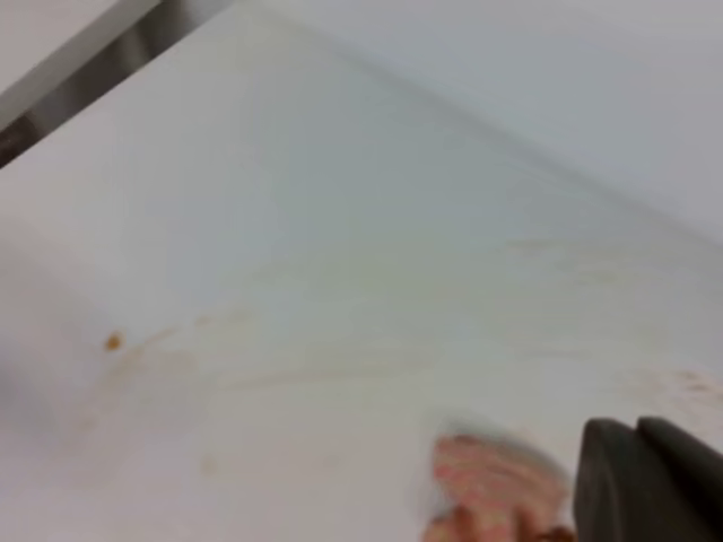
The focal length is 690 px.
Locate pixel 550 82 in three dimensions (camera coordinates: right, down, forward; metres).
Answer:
(0.154, -0.159, 0.530)

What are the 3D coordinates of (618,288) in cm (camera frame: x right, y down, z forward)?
(19.8, -0.2, 50.8)

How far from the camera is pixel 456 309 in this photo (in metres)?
0.510

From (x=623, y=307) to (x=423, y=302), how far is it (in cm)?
14.3

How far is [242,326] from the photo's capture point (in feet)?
1.674

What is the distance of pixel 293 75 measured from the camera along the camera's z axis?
65.1 centimetres

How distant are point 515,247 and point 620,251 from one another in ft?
0.254

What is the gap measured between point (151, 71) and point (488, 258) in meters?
0.368

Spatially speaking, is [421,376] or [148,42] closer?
[421,376]

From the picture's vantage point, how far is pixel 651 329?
48.7 cm

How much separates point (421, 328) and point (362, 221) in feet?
0.357

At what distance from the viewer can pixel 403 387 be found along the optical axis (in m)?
0.477

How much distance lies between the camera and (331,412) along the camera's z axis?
0.470 metres

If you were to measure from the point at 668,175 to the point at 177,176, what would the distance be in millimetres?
392

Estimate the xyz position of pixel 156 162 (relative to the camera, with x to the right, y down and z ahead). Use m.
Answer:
(-0.168, -0.113, 0.602)

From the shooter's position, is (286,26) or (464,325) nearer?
(464,325)

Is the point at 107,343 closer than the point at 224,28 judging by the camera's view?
Yes

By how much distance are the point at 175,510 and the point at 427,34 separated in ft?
1.388

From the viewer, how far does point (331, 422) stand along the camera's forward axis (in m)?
0.466

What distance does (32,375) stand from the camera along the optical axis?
0.499m

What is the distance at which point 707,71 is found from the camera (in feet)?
1.426
